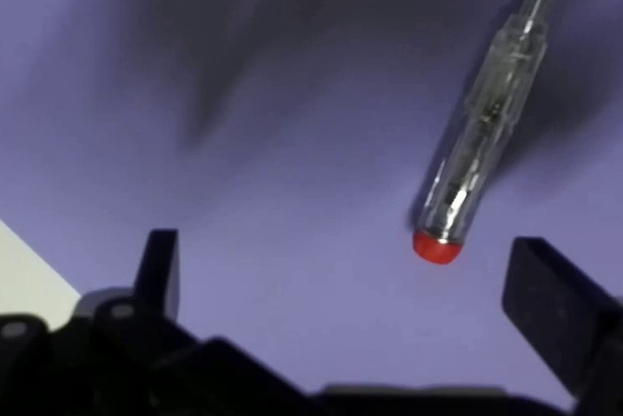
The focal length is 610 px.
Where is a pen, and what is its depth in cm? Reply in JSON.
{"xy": [482, 130], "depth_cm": 18.3}
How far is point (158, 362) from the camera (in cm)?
9.6
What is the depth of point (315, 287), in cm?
22.1
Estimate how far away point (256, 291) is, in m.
0.226
